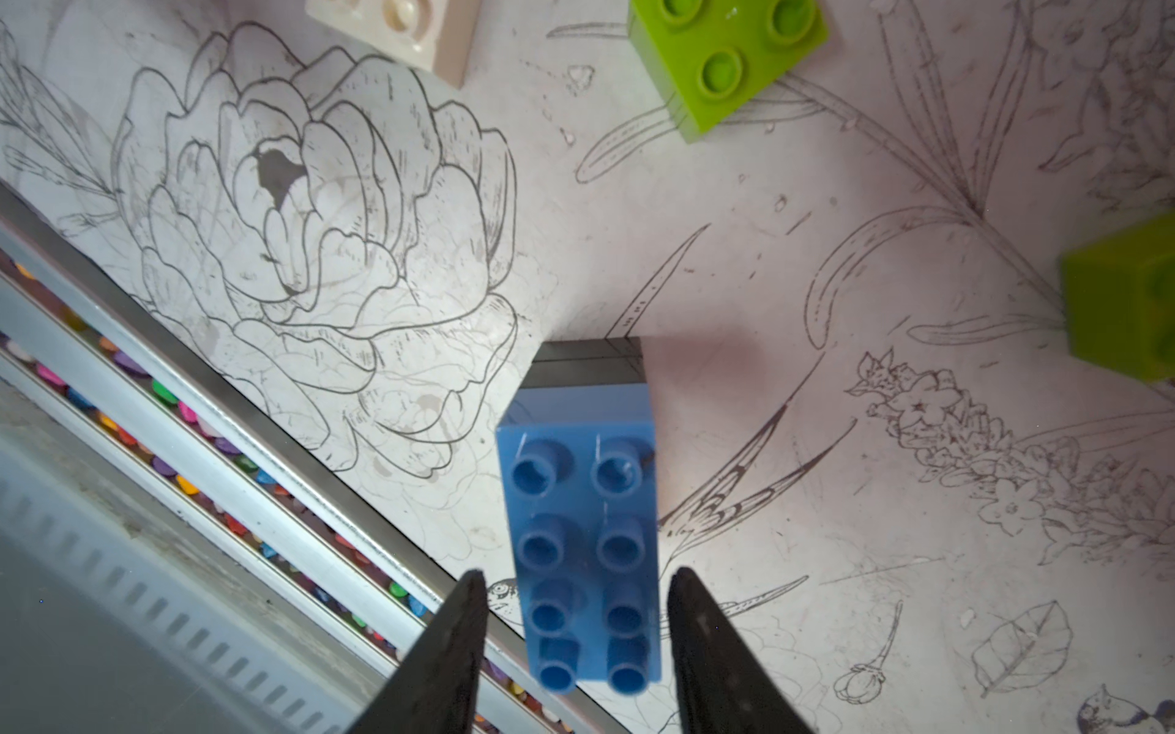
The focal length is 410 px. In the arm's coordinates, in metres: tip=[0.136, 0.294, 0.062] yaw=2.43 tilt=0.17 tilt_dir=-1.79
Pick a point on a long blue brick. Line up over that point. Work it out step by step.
Long blue brick: pixel (581, 507)
Where the gripper would land: (579, 594)
Offset right in the image ~ 0.000 m
Offset up in the image ~ 0.026 m
Image right, in the arm's axes = (cos(yaw), sin(yaw)) = (cos(2.43), sin(2.43)) = (-0.757, 0.653)
Image up, in the arm's axes = (-sin(yaw), cos(yaw)) = (-0.653, -0.757)
Move = offset right * image right + offset up * image up = 0.000 * (-0.757, 0.653) + 0.026 * (-0.653, -0.757) = (-0.017, -0.020) m
Target = tip + move = (0.136, 0.294) + (-0.017, -0.020) = (0.119, 0.274) m
Length of the move = sqrt((-0.017)**2 + (-0.020)**2) = 0.026 m
Lined up to begin with (within 0.02 m)? 0.026 >= 0.02, so no
